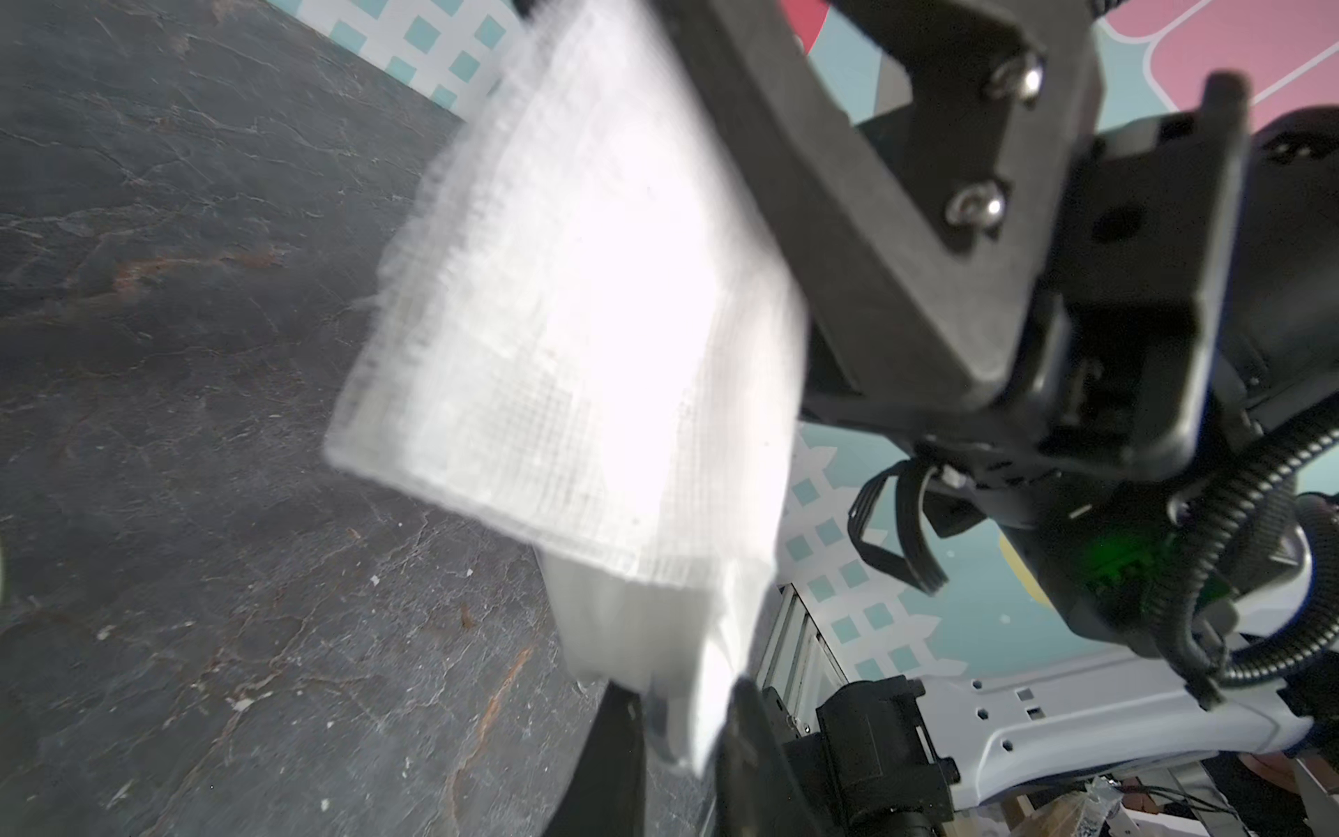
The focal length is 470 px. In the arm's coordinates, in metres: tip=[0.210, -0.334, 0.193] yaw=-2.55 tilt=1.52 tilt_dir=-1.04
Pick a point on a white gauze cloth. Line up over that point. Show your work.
White gauze cloth: at (580, 325)
Going straight down, the gripper lands at: (675, 671)
Gap right in the image ~ -0.062 m
Gap up in the image ~ -0.001 m
Image right, in the arm's axes = (cos(yaw), sin(yaw)) = (cos(-2.55), sin(-2.55)) = (-0.830, -0.558)
Image up, in the arm's axes = (-sin(yaw), cos(yaw)) = (0.558, -0.830)
Move = gap right * image right + gap up * image up = -0.062 * (-0.830, -0.558) + (-0.001) * (0.558, -0.830) = (0.051, 0.035) m
Target = tip + move = (0.210, -0.334) + (0.051, 0.035) = (0.261, -0.299) m
Distance to move = sqrt(0.051**2 + 0.035**2) = 0.062 m
Lined up before the move (within 0.02 m)? 0.062 >= 0.02, so no
